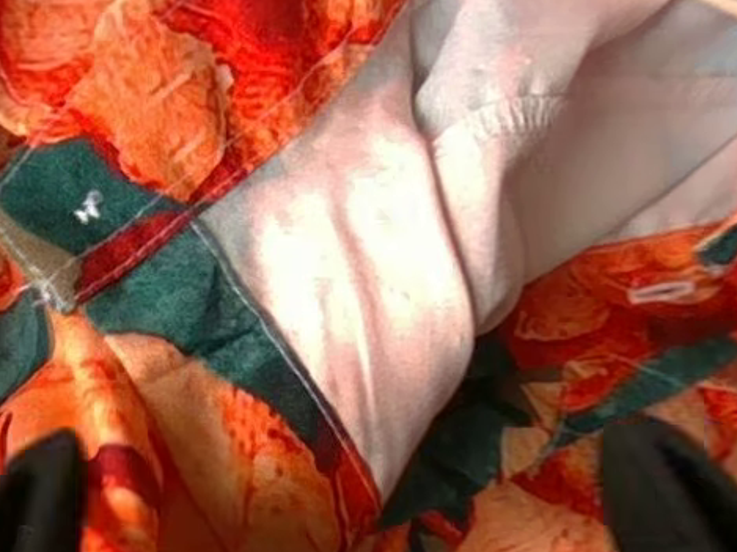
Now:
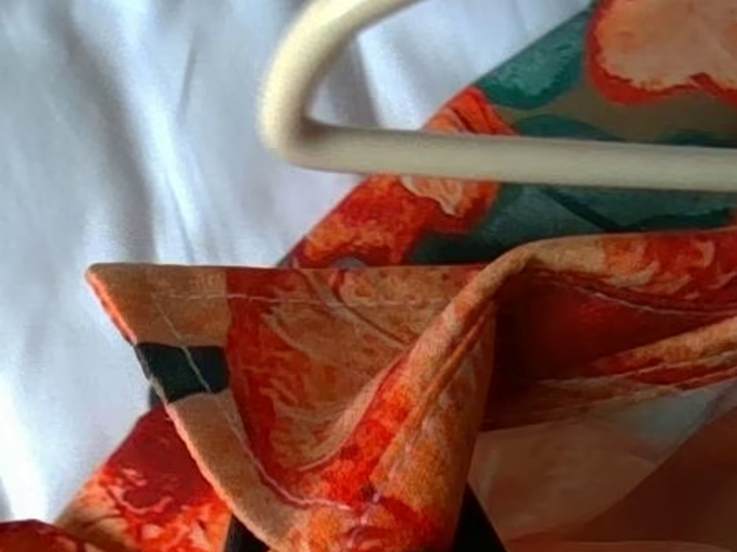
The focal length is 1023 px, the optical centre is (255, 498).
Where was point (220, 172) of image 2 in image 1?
out of view
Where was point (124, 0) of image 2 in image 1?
out of view
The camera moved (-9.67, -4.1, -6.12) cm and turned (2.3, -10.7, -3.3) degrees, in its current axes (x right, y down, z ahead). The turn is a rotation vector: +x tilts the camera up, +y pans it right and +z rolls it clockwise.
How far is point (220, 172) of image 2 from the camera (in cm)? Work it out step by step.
Same point in image 1: out of view, so can't triangulate
Depth by eye ≈ 26.1 cm
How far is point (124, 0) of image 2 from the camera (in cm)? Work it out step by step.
Same point in image 1: out of view, so can't triangulate
Depth by eye ≈ 25.3 cm
